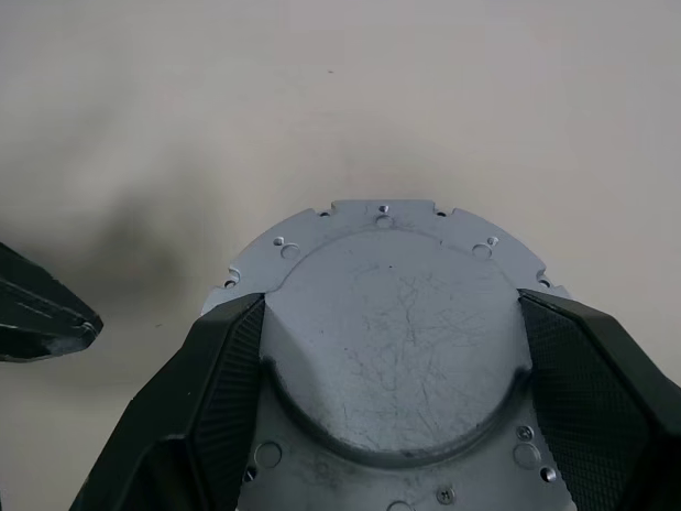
Depth order question: does the lid at (394,337) come after the spot at pixel (154,228) going away from the camera? (Y/N)
N
What depth does the camera see the spot at pixel (279,380) at (inches)?
3.4
Find the depth of the spot at pixel (402,368). I need it in inches.
3.4
Is the spot at pixel (523,474) in front of the spot at pixel (294,263), as seen from the camera? (Y/N)
Y
